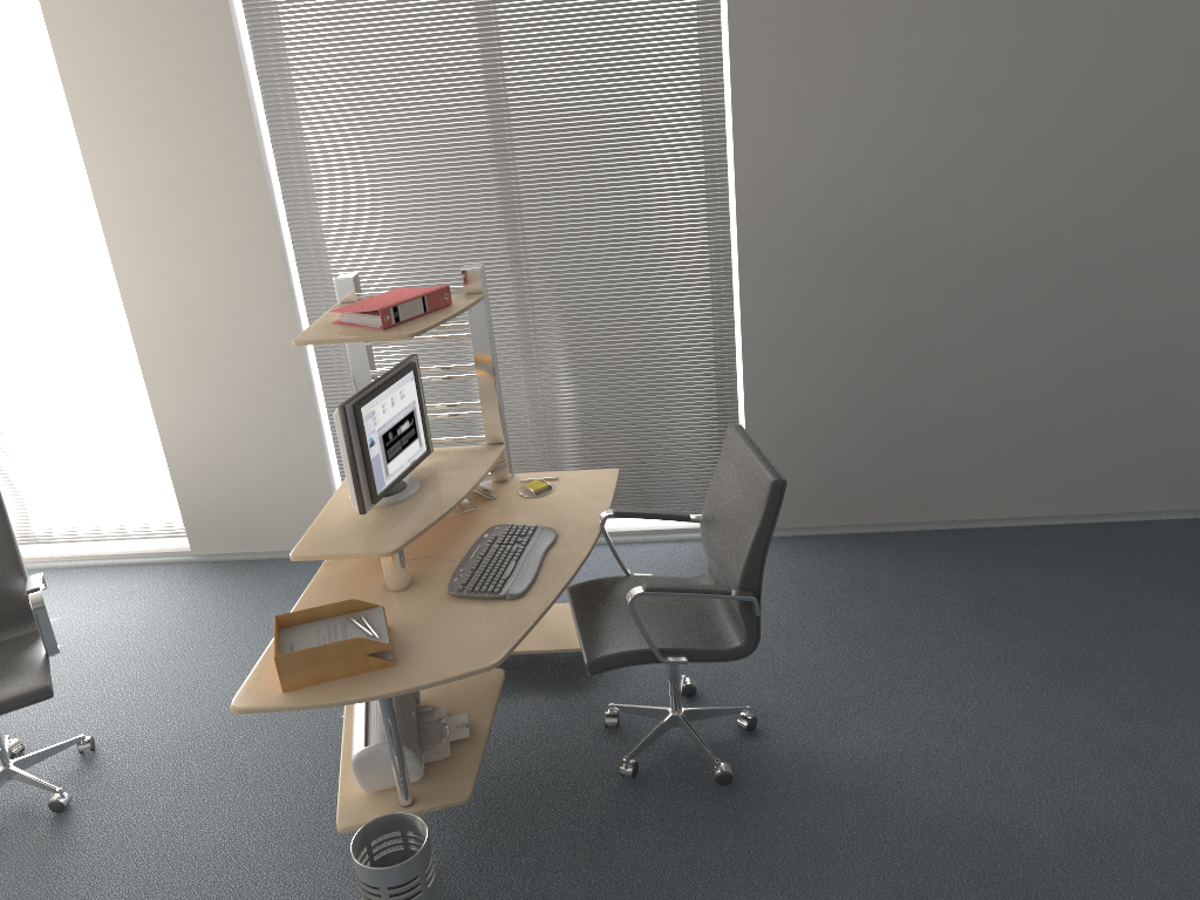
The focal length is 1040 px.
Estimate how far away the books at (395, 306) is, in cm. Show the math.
Endpoints: (341, 322), (449, 286)
Real span ≈ 39.0 cm
Apparent span = √((449 - 341)² + (322 - 286)²) = 114 px
Depth = focal length · real span / apparent span = 1040 · 39.0 / 114 = 355.8 cm
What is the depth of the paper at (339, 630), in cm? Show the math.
Endpoints: (278, 635), (386, 623)
Real span ≈ 30.7 cm
Apparent span = √((386 - 278)² + (635 - 623)²) = 109 px
Depth = focal length · real span / apparent span = 1040 · 30.7 / 109 = 292.9 cm
